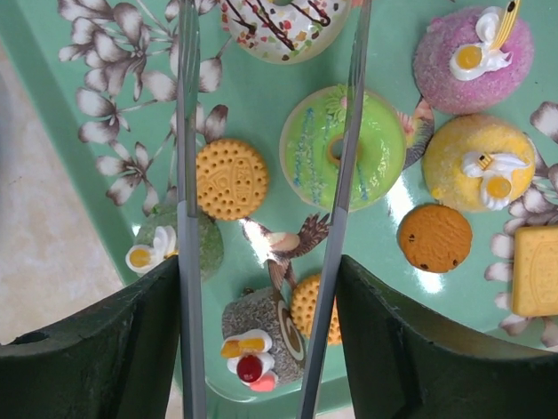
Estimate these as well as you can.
Counting items across the picture from one side, which side, left or right, should you count from for the pink treat at (460,98) to be counted before the white flower at (147,256)?
1: right
2: left
1

If you reflected this image in a mirror held along its bottom edge, would the reflection show the pink treat at (460,98) to the right or left of the white flower at (147,256)?
1: right
2: left
1

